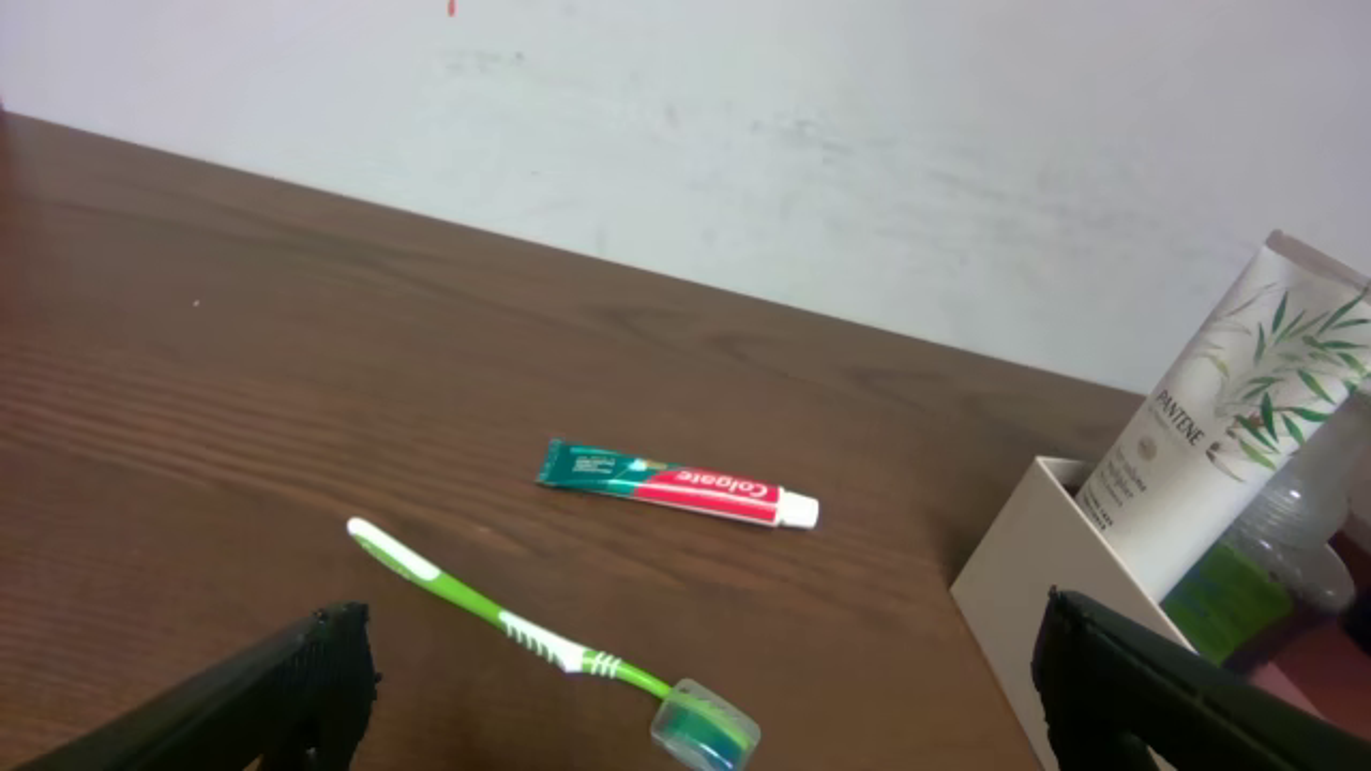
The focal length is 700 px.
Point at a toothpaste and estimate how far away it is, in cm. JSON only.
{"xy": [592, 470], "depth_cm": 36.2}
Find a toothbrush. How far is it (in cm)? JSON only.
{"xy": [707, 731], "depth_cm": 25.2}
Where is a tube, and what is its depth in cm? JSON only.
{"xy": [1273, 365], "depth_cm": 23.6}
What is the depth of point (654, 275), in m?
0.61
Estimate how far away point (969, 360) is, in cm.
62.4
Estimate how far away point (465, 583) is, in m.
0.30
